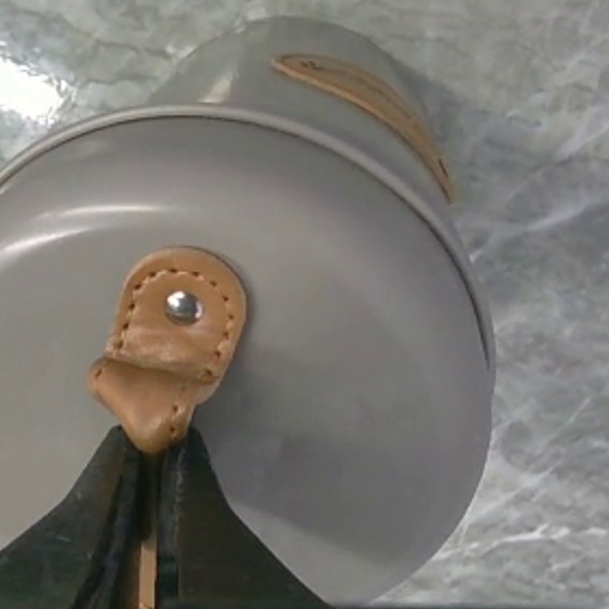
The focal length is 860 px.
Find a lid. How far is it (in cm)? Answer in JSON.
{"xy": [346, 423], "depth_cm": 14.0}
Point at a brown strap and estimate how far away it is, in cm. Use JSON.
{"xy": [162, 364], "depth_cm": 13.1}
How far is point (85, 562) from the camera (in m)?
0.09
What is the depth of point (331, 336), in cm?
13.2
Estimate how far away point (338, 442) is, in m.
0.14
